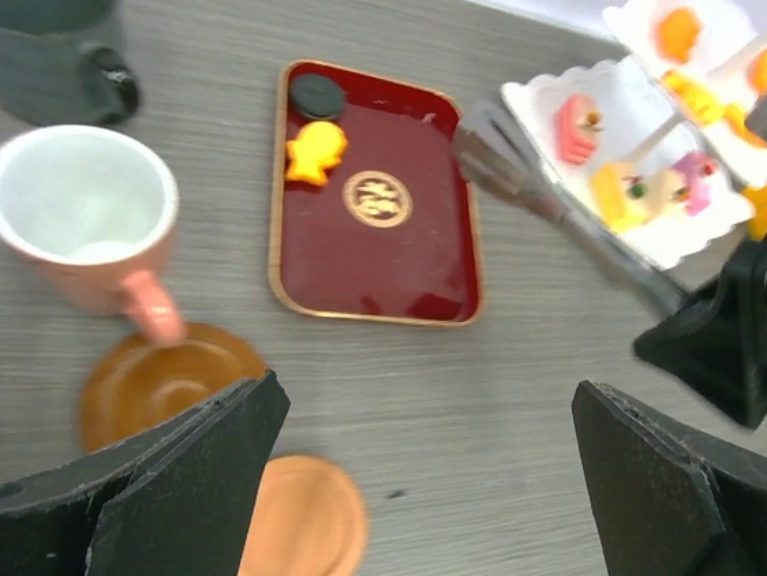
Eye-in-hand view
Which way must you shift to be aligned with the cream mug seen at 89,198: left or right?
Easy: left.
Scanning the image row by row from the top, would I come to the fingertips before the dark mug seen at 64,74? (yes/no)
No.
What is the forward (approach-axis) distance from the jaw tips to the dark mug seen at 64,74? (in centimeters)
About 25.3 centimeters, forward only.
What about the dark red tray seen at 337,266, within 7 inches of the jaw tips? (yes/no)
No.
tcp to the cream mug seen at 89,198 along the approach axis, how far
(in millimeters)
The cream mug seen at 89,198: 175 millimeters.
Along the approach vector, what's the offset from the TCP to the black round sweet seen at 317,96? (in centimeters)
Roughly 36.2 centimeters.
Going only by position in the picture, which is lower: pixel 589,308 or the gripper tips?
The gripper tips are lower in the picture.
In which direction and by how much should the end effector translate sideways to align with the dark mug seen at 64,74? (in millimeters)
Should be 226 millimeters to the left.
